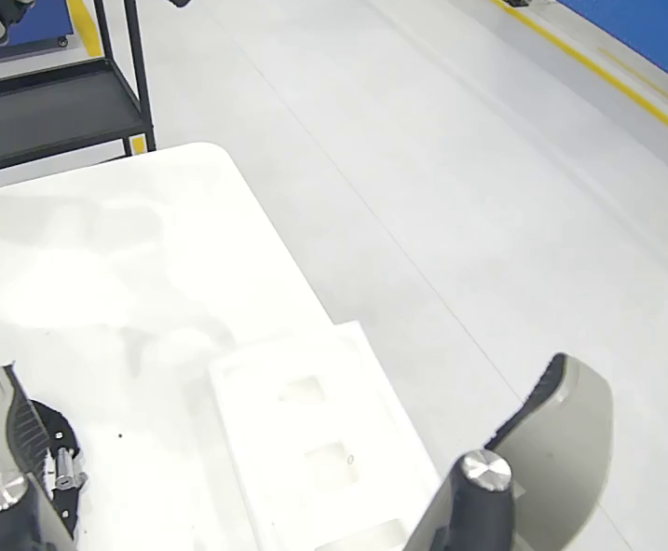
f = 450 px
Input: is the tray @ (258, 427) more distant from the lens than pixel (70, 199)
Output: nope
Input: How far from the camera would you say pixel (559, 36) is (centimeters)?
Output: 295.2 centimeters
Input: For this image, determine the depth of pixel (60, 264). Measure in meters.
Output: 0.589 meters
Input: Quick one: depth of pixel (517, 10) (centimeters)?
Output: 311.1 centimeters
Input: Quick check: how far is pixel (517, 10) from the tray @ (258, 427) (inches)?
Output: 133.9 inches
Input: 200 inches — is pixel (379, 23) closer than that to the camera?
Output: yep
